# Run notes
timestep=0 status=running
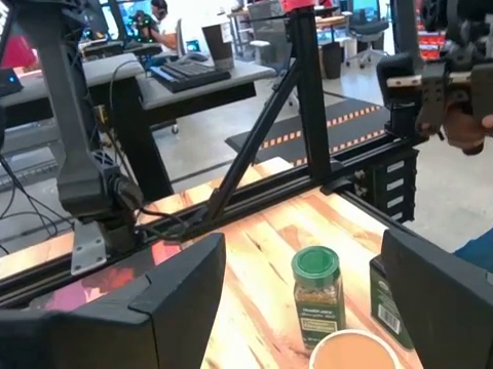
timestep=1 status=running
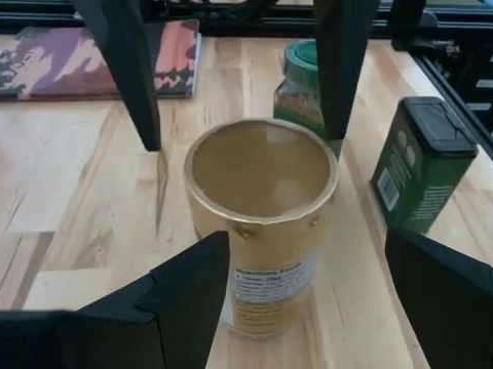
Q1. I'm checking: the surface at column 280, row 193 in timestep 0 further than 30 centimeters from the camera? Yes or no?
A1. Yes.

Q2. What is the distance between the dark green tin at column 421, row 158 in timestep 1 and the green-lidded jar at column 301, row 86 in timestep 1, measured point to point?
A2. About 8.3 centimeters.

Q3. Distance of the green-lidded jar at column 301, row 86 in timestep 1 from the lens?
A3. About 19.7 centimeters.

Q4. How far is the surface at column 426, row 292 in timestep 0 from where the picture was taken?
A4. About 7.6 centimeters.

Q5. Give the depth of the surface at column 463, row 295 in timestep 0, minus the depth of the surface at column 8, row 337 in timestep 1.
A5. 2.5 centimeters.

